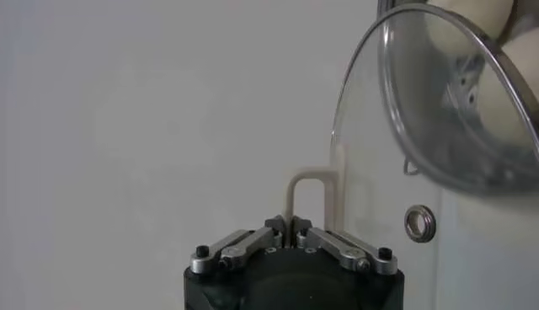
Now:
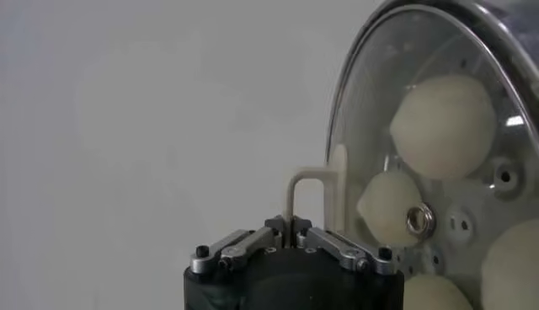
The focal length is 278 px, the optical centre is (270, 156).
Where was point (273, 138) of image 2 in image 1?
[303, 21]
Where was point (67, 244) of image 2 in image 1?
[93, 141]
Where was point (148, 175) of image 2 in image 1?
[171, 65]
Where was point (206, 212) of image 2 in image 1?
[234, 104]
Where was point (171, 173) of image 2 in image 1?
[195, 63]
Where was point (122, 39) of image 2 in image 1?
out of view
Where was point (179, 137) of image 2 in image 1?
[202, 22]
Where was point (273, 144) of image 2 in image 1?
[303, 28]
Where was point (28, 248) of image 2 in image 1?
[54, 146]
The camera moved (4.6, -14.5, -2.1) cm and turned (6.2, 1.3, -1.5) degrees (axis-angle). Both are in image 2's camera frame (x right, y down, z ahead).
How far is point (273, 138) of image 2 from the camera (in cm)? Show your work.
Match in image 1: (303, 21)
Lens distortion: small
Corrected for the turn = (303, 21) rotated by (-6.2, -1.3, 1.5) degrees = (298, 57)
Disparity in y = 57 - 138 = -81 px
Pixels from centre = 57 - 156 = -99 px
Depth = (focal length * move down - pixels from centre * move ahead) / disparity = (278 * (-14.5) - (-99) * (-2.1)) / (-81) = (-4031 - 207.9) / (-81) = -4238.9 / (-81) = 52.3 cm
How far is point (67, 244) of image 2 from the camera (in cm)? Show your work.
Match in image 1: (93, 141)
Lens distortion: small
Corrected for the turn = (93, 141) rotated by (-6.2, -1.3, 1.5) degrees = (84, 166)
Disparity in y = 166 - 244 = -78 px
Pixels from centre = 166 - 156 = 10 px
Depth = (focal length * move down - pixels from centre * move ahead) / disparity = (278 * (-14.5) - 10 * (-2.1)) / (-78) = (-4031 - (-21)) / (-78) = -4010 / (-78) = 51.4 cm
